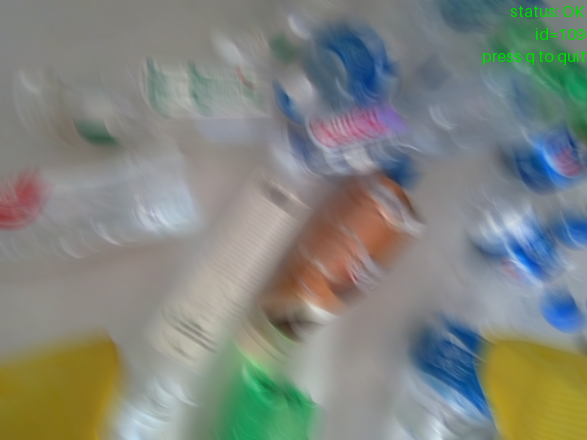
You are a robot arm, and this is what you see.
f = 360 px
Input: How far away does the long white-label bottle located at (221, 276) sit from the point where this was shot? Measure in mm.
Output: 222
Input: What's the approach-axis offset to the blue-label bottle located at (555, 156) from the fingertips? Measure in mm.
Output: 256
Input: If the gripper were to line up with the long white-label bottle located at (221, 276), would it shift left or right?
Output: left
